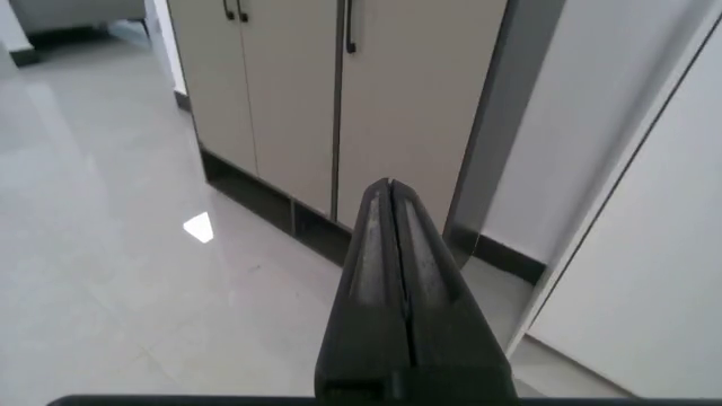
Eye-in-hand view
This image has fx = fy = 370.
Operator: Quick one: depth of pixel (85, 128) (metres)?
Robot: 1.363 m
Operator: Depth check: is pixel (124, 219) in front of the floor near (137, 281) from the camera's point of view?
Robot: nope
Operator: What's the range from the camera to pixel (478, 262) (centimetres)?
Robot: 98.8 cm
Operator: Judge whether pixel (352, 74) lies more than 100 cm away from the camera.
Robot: nope
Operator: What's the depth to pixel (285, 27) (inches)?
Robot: 26.8 in
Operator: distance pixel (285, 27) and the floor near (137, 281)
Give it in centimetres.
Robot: 67.9 cm
